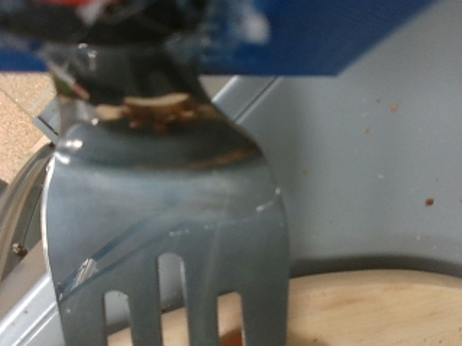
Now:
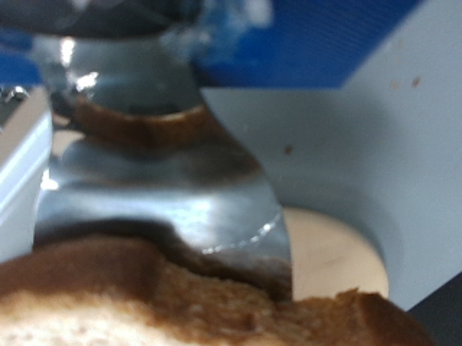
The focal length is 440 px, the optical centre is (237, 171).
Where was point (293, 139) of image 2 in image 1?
[435, 187]
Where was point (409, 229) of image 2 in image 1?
out of view
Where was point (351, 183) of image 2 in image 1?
out of view
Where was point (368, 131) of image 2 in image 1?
out of view
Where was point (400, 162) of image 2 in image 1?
out of view
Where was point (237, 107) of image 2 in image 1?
[372, 148]
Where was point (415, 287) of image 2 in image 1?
out of view
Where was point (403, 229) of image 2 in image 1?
out of view
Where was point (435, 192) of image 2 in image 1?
out of view
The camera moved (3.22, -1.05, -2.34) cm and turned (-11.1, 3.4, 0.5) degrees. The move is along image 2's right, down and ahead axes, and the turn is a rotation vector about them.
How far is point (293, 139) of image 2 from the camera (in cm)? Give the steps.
Same point in image 1: (435, 187)
Lens distortion: small
With the camera's turn undone = (435, 187) rotated by (11.1, -3.4, -0.5) degrees = (406, 100)
Shift in x = 406 − 293 = 113 px
Pixels from centre = 406 − 237 = 169 px
Depth = (focal length × move right − pixels from centre × move ahead) / shift = (440 × 3.22 − 169 × (-2.34)) / 113 = (1416.8 − (-395.46)) / 113 = 1812.26 / 113 = 16.0 cm
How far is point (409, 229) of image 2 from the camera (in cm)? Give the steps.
Same point in image 1: out of view, so can't triangulate
Depth ≈ 19.1 cm
